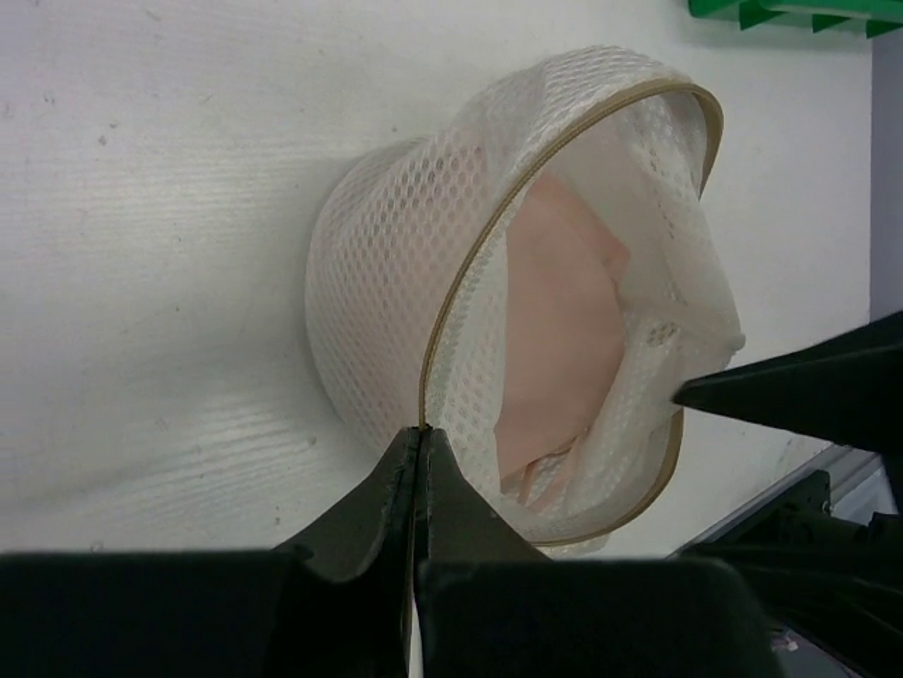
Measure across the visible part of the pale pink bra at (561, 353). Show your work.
True span ≈ 11.9 cm
Endpoints: (553, 499), (571, 191)
Span in the image = √((571 - 553)² + (499 - 191)²) = 309 px
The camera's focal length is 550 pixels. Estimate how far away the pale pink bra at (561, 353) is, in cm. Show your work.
Distance = focal length × true span / span in the image = 550 × 11.9 / 309 = 21.2 cm
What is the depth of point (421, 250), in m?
0.154
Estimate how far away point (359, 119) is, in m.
0.245
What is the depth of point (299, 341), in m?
0.235
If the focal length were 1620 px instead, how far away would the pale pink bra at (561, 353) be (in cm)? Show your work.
Distance = focal length × true span / span in the image = 1620 × 11.9 / 309 = 62.4 cm
